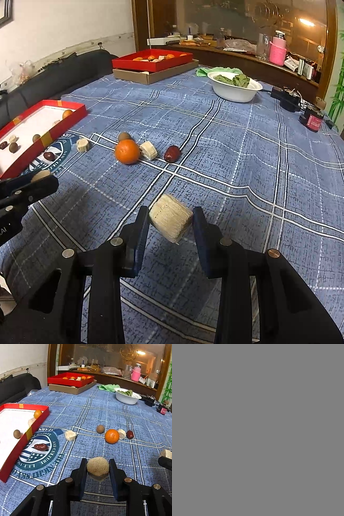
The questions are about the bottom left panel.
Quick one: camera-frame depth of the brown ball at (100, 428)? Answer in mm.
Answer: The brown ball at (100, 428) sits about 243 millimetres away.
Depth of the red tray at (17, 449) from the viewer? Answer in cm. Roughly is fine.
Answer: About 17 centimetres from the camera.
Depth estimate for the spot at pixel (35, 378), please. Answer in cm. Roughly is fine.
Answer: About 111 centimetres.
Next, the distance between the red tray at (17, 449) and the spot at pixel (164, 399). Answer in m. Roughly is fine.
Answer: Best guess: 1.23 metres.
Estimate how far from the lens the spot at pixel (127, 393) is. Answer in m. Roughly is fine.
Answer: About 0.45 metres from the camera.
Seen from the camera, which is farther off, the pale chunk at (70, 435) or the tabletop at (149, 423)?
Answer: My answer is the tabletop.
